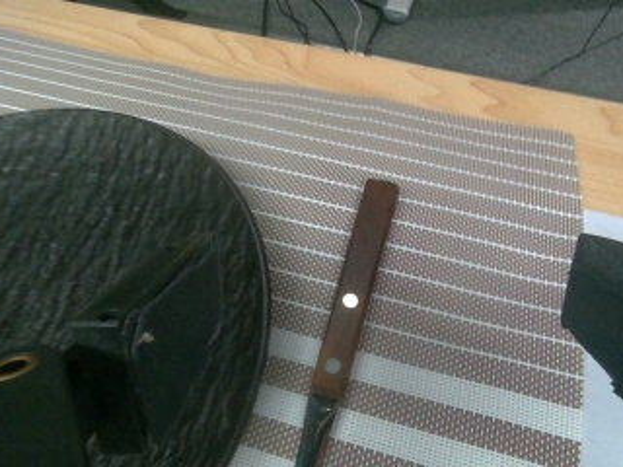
Estimate the distance from the camera to the fork at [347, 331]. Measure in cm. Answer: It's about 16.7 cm away.
From where this photo was taken, how far away is point [495, 127] (cm)? Answer: 23.2 cm.
Which of these two is further from the camera: point [329, 234], point [199, 59]? Answer: The more distant is point [199, 59].
Order point [67, 290] and point [314, 129] by distance to the camera: which is closest? Answer: I'd say point [67, 290].
Which lies at the greater depth: point [318, 209] or point [448, 325]? Answer: Point [318, 209] is further.
Using depth, how far is point [199, 59] from the fork at [347, 331] (cm)? Answer: I get 21.4 cm.
